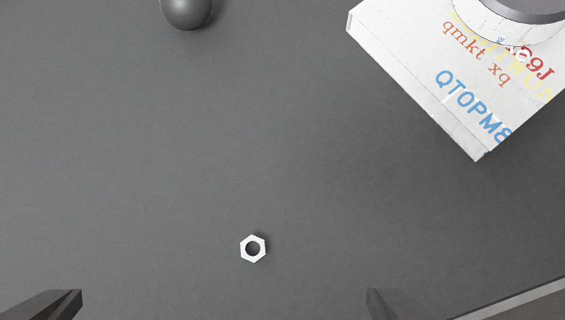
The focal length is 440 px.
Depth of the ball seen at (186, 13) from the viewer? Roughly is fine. 13 inches from the camera.
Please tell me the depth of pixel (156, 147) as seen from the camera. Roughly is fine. Roughly 13 inches.
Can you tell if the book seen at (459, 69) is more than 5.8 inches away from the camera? Yes.
